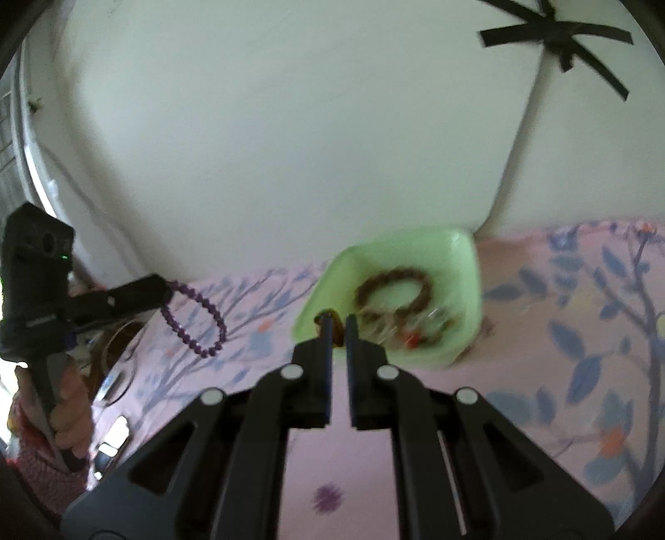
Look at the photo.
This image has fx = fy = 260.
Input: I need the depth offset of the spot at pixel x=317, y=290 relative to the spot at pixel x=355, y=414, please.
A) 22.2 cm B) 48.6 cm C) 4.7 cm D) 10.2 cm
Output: A
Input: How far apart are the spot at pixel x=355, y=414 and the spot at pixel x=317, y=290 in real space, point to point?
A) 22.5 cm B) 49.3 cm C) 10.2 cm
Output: A
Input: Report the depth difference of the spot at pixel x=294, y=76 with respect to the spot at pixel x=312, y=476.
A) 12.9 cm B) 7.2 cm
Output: B
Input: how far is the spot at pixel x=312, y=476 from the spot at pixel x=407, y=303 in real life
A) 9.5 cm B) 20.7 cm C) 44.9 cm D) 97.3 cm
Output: B
